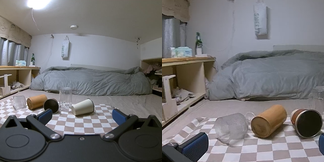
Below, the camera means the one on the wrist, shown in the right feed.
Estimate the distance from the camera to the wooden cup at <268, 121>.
47.4 centimeters
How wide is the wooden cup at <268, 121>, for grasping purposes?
6.8 centimeters
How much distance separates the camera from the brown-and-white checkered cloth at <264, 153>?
40.5 centimeters
